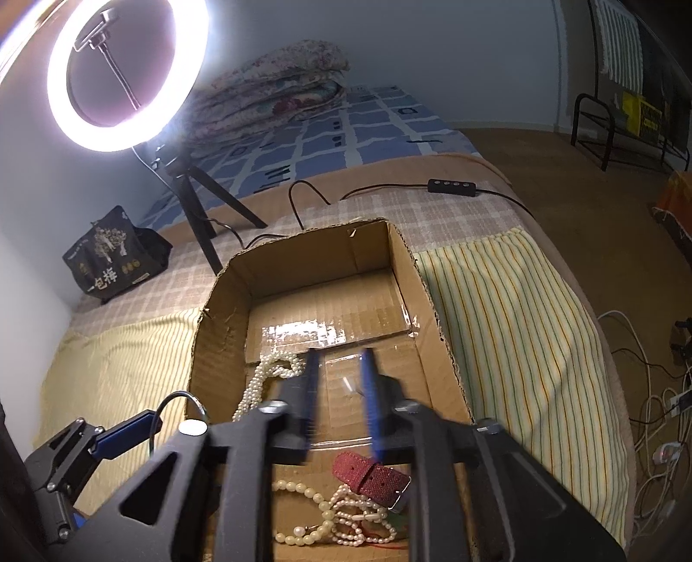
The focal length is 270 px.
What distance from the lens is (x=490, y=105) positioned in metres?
1.124

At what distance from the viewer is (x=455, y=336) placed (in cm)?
20.1

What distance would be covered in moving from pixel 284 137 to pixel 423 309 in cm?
80.1

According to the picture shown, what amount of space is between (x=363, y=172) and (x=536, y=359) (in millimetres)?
378

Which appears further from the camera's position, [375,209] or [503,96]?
[503,96]

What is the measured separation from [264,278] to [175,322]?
0.151 meters

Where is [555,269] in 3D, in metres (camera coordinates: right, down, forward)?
(0.237, -0.020, 0.223)

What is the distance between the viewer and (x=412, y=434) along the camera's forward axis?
64 mm

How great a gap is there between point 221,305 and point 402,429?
0.207m

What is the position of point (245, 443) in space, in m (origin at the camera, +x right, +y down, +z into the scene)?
(-0.026, 0.043, 0.061)

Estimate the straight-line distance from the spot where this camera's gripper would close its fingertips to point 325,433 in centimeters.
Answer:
8.8

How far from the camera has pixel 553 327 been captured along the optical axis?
0.569ft

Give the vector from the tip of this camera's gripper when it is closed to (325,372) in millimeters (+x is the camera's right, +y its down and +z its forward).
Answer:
(-13, 33, 81)

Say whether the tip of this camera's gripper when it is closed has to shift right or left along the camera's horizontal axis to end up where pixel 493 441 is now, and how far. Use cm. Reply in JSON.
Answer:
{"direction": "right", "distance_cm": 4.1}

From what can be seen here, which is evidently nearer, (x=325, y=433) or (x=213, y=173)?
(x=325, y=433)

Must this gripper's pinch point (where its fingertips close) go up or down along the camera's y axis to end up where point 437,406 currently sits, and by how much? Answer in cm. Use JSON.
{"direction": "down", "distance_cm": 4.4}

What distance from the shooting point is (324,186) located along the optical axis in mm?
417

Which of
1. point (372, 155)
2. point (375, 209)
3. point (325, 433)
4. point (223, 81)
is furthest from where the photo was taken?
point (223, 81)

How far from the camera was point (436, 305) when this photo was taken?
0.736 ft

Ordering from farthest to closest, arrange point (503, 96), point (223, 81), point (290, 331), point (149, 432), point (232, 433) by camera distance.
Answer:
1. point (503, 96)
2. point (223, 81)
3. point (290, 331)
4. point (149, 432)
5. point (232, 433)

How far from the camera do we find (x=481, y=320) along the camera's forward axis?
0.202m

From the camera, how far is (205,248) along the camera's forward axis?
1.059 feet

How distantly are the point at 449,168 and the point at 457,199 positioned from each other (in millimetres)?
96

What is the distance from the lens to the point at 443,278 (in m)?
0.239

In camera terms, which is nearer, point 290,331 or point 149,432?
point 149,432

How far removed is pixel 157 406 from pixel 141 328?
0.465 ft

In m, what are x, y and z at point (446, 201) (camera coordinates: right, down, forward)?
(0.140, -0.115, 0.322)
